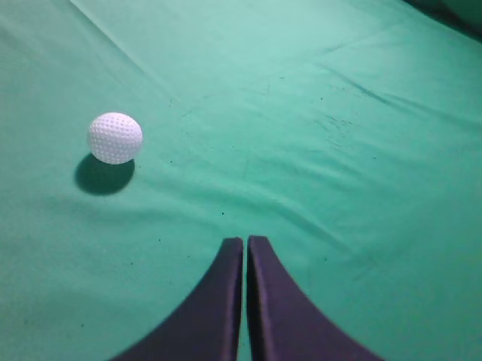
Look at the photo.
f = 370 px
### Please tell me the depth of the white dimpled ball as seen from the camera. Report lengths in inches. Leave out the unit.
10.7

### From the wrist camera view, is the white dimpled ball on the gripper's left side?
Yep

